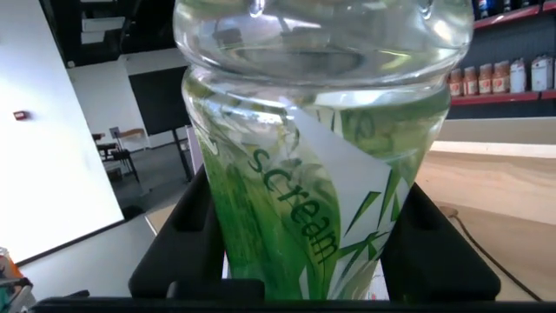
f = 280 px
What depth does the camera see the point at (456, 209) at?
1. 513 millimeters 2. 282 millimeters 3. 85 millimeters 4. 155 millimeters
1
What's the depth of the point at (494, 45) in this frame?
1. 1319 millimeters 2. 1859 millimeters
2
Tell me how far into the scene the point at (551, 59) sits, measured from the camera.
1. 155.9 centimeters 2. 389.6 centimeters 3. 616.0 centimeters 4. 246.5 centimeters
1
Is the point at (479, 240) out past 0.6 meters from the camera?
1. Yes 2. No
2
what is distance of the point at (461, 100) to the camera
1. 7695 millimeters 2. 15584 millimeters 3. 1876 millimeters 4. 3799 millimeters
3
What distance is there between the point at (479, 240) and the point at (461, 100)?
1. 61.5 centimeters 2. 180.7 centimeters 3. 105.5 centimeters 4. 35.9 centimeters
2
